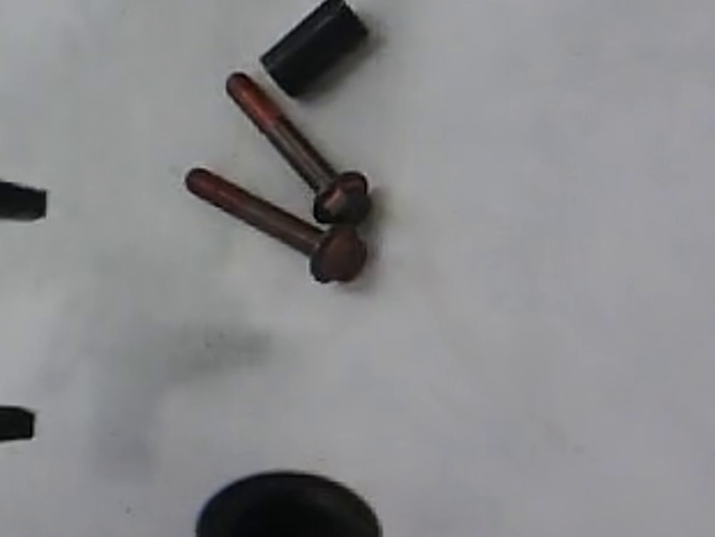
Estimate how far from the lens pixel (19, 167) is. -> 41.9 cm
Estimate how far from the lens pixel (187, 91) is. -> 39.9 cm
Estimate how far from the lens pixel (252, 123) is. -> 38.6 cm
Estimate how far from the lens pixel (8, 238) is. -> 41.3 cm
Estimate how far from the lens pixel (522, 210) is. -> 34.4 cm
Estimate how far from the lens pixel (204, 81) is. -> 39.7 cm
